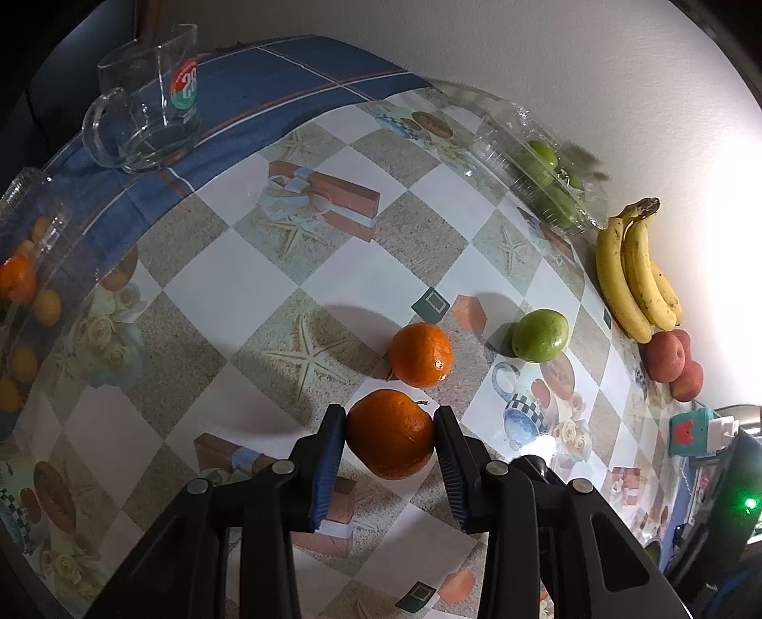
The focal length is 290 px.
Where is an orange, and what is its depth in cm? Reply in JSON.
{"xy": [390, 433], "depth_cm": 10.5}
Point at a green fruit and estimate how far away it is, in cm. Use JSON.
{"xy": [541, 334], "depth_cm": 18.8}
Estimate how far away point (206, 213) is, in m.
0.164
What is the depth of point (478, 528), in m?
0.064
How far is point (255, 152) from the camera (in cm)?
19.0
